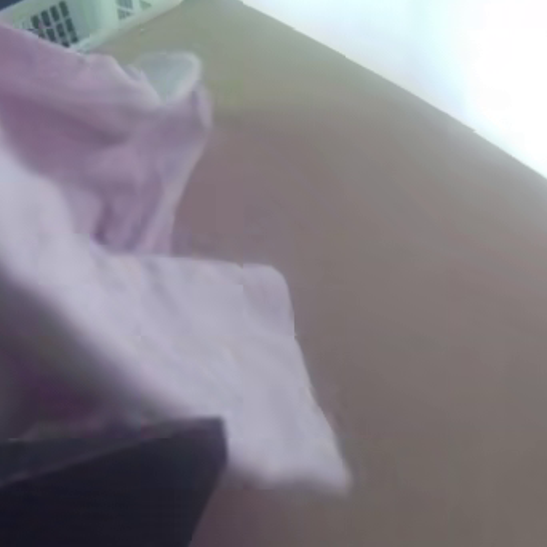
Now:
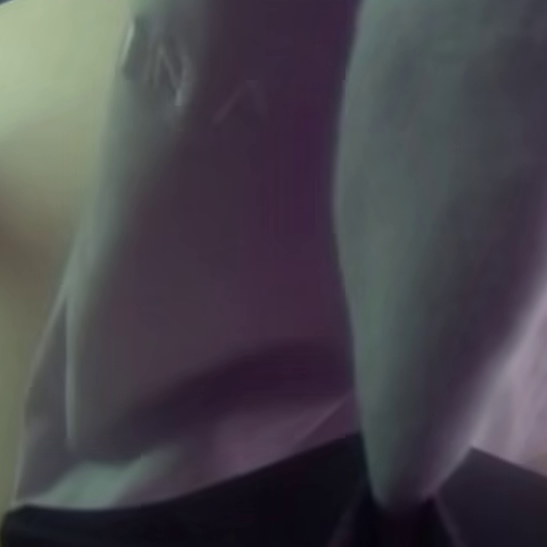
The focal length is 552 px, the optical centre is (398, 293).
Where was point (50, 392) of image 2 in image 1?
out of view
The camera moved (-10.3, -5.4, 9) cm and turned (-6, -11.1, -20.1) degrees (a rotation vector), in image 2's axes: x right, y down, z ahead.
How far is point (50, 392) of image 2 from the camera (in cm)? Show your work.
Same point in image 1: out of view, so can't triangulate
Depth by eye ≈ 24.9 cm
